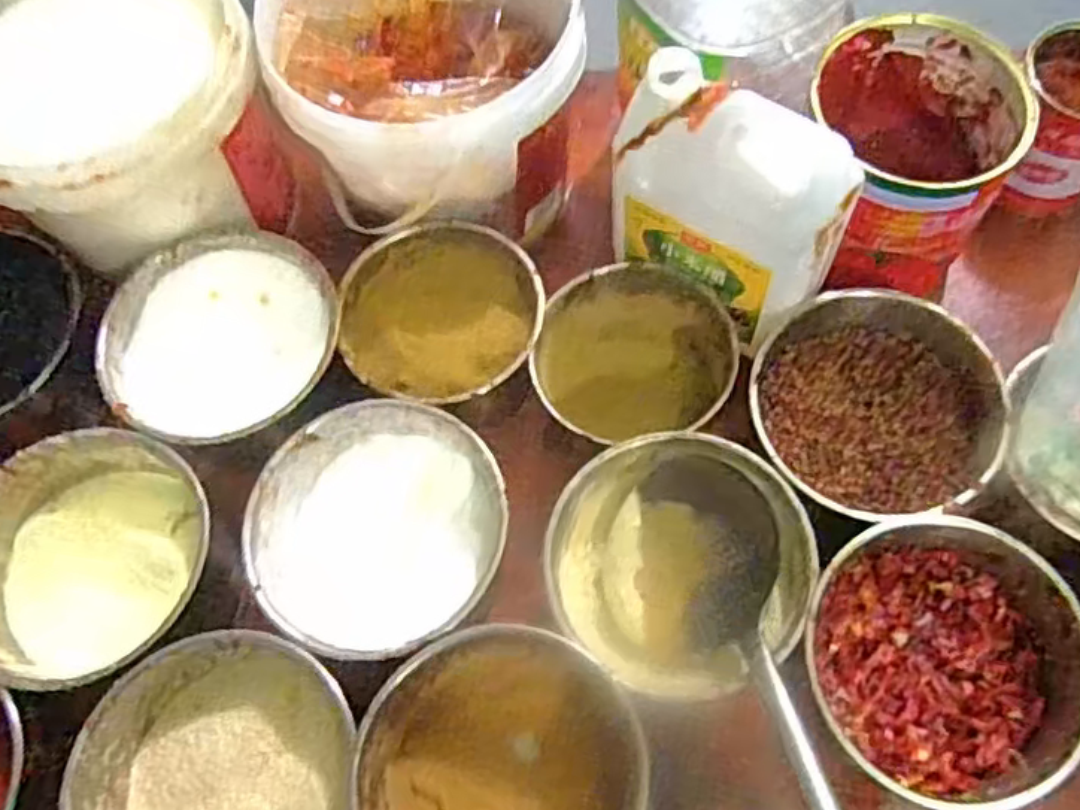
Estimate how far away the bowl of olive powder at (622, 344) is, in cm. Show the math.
Opposite edges: (528, 356), (740, 356)
True size ≈ 16.3 cm
Apparent size = 740 - 528 = 212 px
Focal length ≈ 890 px
Distance from the camera = focal length × true size / apparent size = 890 × 16.3 / 212 = 68.4 cm
